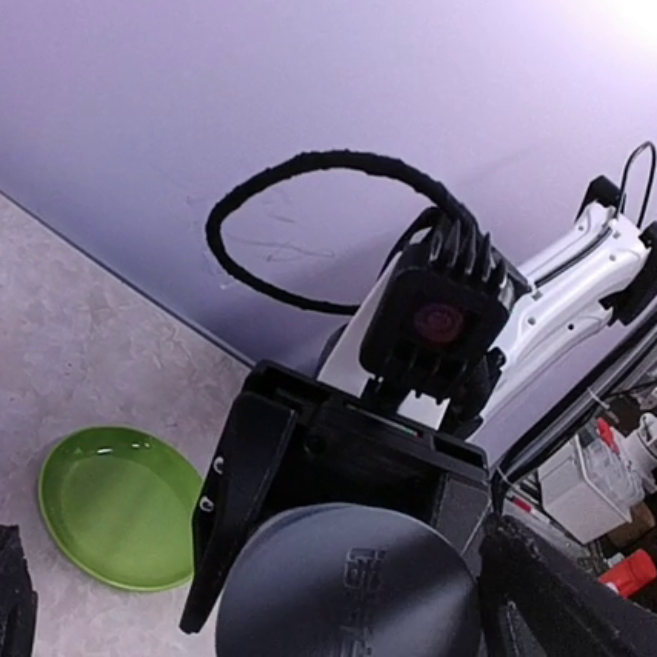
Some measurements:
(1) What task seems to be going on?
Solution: A robot arm seems to be handling a dark round object with its gripper.
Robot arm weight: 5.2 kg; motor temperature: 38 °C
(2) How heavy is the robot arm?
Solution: 5.2 kg
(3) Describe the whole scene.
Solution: A white and black robot arm with a looping black cable reaches over a pale, mottled surface, with a dark round object at its gripper. A plate lies to the left, and a plain, pale purplish surface fills the background. Assorted containers and other clutter can be seen at the lower right.
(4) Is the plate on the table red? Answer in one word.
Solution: Green
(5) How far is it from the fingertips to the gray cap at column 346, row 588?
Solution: 0.7 inches
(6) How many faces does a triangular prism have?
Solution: Five faces
